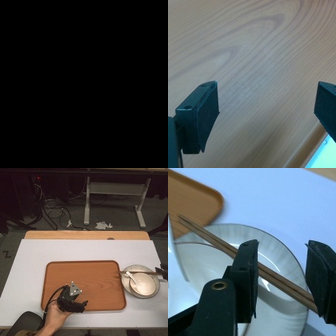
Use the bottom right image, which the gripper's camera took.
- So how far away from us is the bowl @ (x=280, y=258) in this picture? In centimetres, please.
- 23.3 cm or so.
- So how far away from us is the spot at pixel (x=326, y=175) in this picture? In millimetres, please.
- It's about 397 mm away.
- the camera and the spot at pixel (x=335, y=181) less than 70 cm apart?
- Yes.
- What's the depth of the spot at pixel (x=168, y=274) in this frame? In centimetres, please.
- Approximately 17.4 cm.
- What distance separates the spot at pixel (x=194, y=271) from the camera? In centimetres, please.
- About 19.7 cm from the camera.
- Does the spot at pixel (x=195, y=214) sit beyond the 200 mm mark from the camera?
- Yes.
